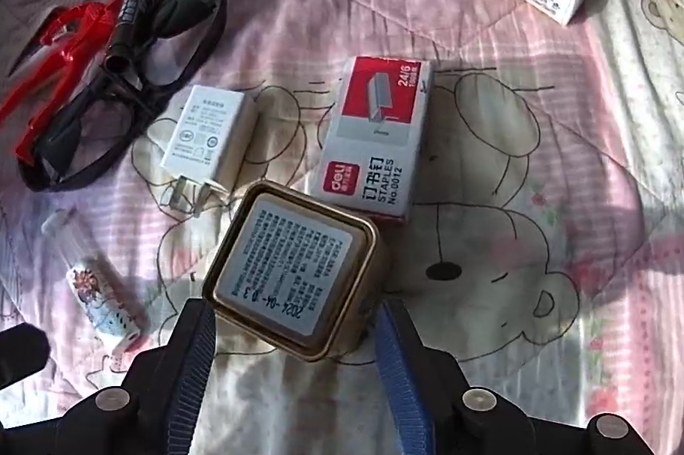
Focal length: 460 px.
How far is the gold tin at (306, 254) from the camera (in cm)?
14.4
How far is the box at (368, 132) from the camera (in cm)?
18.3
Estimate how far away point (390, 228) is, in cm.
18.5
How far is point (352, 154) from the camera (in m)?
0.182
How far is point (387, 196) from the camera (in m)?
0.173
